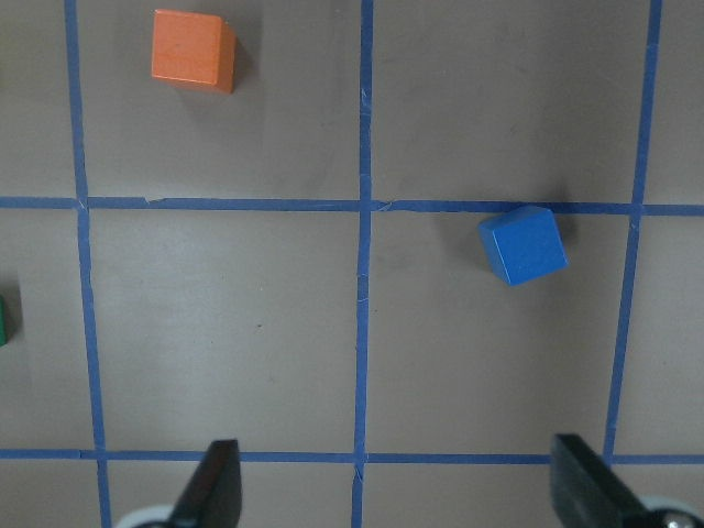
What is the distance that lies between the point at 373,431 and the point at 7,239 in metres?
0.37

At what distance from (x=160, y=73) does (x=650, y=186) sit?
412 millimetres

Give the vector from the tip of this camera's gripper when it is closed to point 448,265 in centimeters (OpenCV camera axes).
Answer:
(7.1, -5.6, 29.3)

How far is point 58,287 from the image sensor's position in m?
0.46

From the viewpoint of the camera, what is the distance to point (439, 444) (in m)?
0.48

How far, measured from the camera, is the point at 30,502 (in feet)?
1.61

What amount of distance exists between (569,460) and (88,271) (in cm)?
43.5

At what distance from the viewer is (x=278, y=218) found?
445mm

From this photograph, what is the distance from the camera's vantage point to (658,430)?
1.580 feet

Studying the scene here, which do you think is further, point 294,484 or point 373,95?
point 294,484

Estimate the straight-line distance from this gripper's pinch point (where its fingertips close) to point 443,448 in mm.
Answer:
352

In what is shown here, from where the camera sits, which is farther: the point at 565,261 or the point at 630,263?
the point at 630,263

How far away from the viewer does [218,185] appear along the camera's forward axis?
1.442 feet

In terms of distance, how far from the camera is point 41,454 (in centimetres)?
48.3

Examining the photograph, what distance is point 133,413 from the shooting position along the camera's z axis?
47.6cm

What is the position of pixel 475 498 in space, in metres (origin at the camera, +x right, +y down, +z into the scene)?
(0.117, 0.227, 0.493)

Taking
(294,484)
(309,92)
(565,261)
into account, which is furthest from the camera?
(294,484)

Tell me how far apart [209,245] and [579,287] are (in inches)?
12.99

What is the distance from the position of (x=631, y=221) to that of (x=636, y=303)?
74mm

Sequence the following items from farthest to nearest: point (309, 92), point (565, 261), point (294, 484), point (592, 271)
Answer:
point (294, 484) > point (592, 271) > point (309, 92) > point (565, 261)

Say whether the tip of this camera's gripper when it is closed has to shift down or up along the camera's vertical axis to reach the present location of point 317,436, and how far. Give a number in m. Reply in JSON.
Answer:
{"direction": "down", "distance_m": 0.104}

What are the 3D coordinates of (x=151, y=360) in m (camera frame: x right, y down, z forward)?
(-0.185, 0.088, 0.467)

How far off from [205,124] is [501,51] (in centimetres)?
25.4

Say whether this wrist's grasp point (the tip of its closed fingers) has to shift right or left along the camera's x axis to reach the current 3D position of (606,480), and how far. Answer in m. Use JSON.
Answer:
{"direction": "right", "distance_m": 0.046}

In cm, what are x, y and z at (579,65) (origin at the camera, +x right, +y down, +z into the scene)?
(18.7, -16.5, 42.4)

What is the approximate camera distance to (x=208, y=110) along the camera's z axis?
42.9 centimetres

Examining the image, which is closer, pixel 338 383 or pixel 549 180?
pixel 549 180
